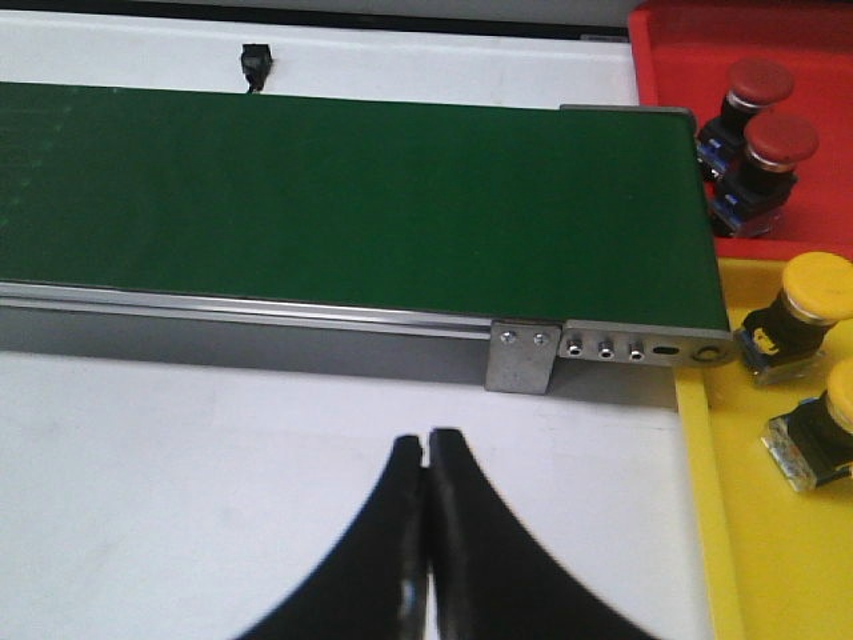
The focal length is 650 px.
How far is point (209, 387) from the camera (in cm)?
36.8
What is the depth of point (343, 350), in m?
0.35
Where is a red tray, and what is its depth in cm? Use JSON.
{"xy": [685, 43], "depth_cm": 52.1}
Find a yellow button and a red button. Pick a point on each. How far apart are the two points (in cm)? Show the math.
Yellow button: at (816, 279), depth ≈ 30.7 cm
Red button: at (760, 80), depth ≈ 38.6 cm
Gap across the image ≈ 12.0 cm
Depth gap = 38.6 - 30.7 = 7.9 cm
Total distance = √(gap across the image² + depth gap²) = √(12.0² + 7.9²) = 14.4 cm
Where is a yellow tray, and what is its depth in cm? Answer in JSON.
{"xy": [777, 550], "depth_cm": 31.2}
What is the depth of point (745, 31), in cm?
51.4
